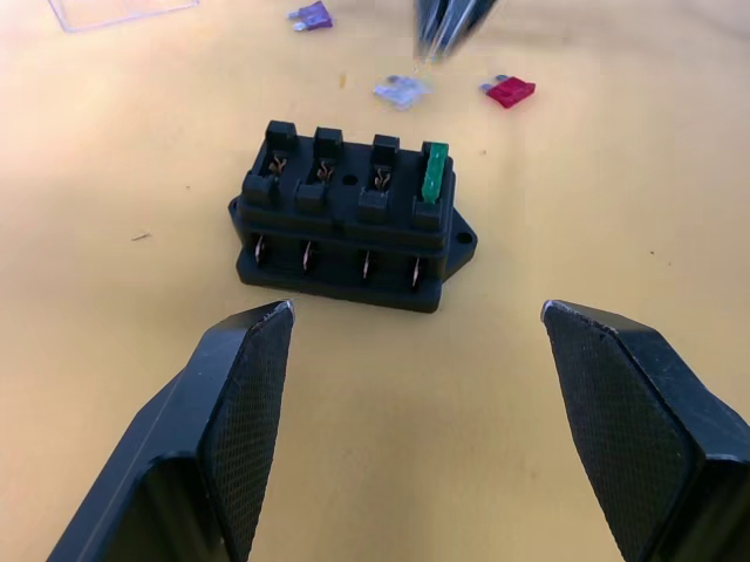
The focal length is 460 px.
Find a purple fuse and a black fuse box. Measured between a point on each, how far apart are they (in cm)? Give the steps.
Purple fuse: at (313, 16), depth ≈ 23.4 cm
Black fuse box: at (340, 219), depth ≈ 13.3 cm
Offset across the image ≈ 11.9 cm
Depth offset = 23.4 − 13.3 = 10.1 cm
Straight-line distance = √(offset across the image² + depth offset²) = √(11.9² + 10.1²) = 15.6 cm
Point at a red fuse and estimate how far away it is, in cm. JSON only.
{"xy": [511, 90], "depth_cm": 20.8}
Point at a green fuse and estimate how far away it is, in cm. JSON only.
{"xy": [438, 151], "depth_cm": 13.8}
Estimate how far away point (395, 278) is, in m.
0.14
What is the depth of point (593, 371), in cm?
7.8
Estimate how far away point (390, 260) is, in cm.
14.1
